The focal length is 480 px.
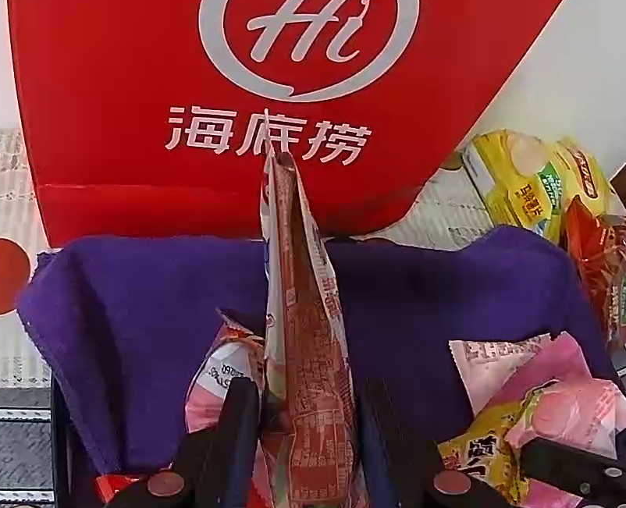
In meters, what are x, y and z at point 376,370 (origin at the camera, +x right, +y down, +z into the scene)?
(0.036, 0.065, 0.261)

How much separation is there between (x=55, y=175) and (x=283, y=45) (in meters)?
0.123

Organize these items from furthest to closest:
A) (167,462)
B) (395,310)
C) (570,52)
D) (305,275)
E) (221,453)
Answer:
(570,52), (395,310), (167,462), (305,275), (221,453)

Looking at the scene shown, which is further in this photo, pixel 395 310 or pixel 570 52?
pixel 570 52

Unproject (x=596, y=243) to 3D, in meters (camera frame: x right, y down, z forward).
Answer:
(0.221, -0.010, 0.327)

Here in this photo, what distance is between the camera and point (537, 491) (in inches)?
7.40

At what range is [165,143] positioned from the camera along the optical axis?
20.5 cm

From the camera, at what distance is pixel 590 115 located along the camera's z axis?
18.02 inches

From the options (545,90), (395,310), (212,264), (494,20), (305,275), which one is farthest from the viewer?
(545,90)

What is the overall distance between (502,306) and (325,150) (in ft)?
0.552

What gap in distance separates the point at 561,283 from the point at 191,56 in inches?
11.09

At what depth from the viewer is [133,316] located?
221 millimetres

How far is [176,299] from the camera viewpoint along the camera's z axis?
229 mm

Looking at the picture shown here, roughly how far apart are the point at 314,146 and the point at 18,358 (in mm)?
181

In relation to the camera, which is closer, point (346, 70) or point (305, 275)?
point (305, 275)

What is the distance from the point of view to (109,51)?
0.157 metres

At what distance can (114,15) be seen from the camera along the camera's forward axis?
0.471 ft

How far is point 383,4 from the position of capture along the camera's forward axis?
0.535ft

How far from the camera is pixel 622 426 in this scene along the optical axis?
0.607ft

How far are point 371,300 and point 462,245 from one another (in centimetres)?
11.9

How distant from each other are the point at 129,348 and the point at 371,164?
154 millimetres

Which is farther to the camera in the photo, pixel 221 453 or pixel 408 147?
pixel 408 147

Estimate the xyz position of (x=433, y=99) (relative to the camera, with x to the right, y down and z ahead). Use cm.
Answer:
(5.7, -7.4, 21.5)
